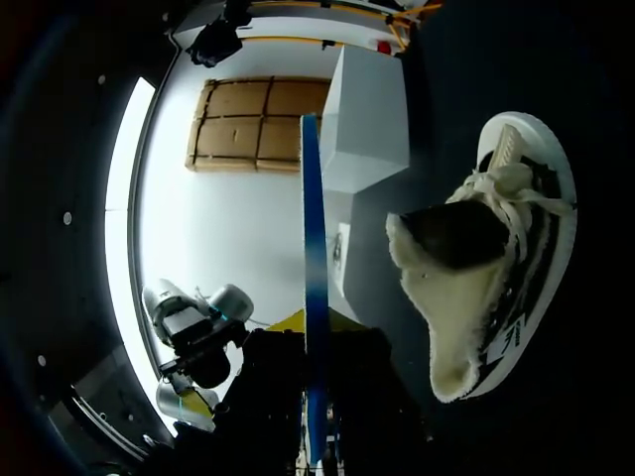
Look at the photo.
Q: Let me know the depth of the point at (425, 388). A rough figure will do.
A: ~0.2 meters
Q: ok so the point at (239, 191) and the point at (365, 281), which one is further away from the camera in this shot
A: the point at (239, 191)
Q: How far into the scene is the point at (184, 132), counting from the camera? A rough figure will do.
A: ~1.3 meters
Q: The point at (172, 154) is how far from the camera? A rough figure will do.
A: ~1.4 meters
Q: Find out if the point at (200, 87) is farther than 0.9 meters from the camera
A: yes
